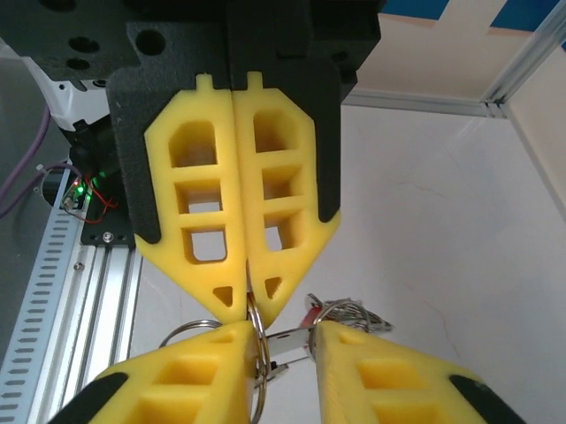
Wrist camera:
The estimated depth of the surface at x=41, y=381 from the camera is 14.7 inches.
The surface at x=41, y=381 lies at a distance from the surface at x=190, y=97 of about 17.1 inches.
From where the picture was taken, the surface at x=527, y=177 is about 25.7 inches away.
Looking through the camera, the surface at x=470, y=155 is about 26.1 inches away.
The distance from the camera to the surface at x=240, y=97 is 3.1 inches.
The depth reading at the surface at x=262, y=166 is 3.3 inches.
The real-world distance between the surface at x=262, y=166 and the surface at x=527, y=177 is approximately 29.2 inches.
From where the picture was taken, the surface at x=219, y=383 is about 2.4 inches away.
